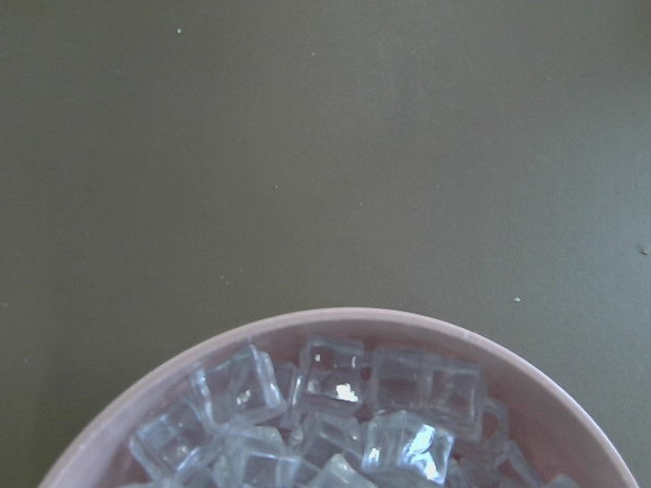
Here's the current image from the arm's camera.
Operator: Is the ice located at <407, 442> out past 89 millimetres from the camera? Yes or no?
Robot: yes
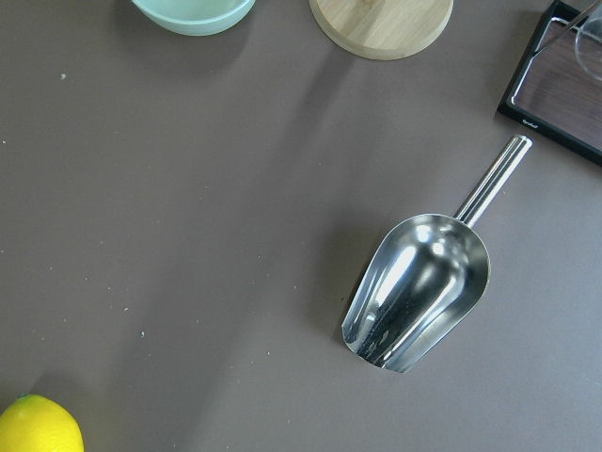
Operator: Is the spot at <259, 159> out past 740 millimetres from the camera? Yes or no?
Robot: no
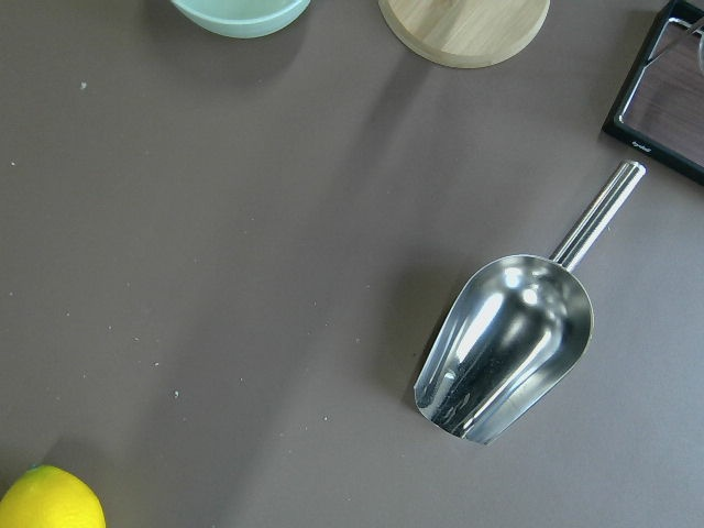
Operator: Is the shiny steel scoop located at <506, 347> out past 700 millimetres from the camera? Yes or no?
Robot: no
